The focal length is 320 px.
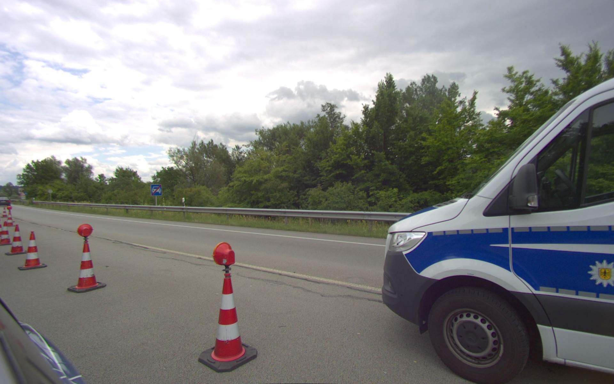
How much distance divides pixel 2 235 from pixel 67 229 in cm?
488

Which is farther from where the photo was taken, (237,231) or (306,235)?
(237,231)

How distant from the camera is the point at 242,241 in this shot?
1005 centimetres

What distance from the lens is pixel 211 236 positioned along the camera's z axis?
450 inches

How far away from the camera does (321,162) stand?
69.3 feet

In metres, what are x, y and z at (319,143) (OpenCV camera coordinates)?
(1.18, -3.12, 21.70)

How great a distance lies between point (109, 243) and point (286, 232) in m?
5.89

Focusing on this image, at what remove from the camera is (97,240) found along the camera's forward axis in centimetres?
1084

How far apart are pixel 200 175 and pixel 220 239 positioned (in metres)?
43.1

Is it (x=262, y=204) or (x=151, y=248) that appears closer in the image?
(x=151, y=248)

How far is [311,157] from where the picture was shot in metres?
22.8

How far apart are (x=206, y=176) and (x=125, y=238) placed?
4013 centimetres

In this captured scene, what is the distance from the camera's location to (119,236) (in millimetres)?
12131

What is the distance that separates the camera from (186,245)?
30.8 feet

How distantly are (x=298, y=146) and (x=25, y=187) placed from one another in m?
77.2

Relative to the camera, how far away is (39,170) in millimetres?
71888

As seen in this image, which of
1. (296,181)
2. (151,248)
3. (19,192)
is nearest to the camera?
(151,248)

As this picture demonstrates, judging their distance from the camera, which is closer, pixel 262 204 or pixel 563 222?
pixel 563 222

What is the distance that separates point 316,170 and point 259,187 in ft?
14.3

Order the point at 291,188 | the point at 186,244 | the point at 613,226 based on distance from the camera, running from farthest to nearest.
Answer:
1. the point at 291,188
2. the point at 186,244
3. the point at 613,226

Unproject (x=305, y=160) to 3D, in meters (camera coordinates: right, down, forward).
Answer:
(0.25, -2.03, 22.09)

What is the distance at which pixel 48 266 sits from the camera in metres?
6.84

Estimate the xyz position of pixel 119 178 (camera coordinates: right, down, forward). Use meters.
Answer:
(-33.68, -2.26, 58.86)
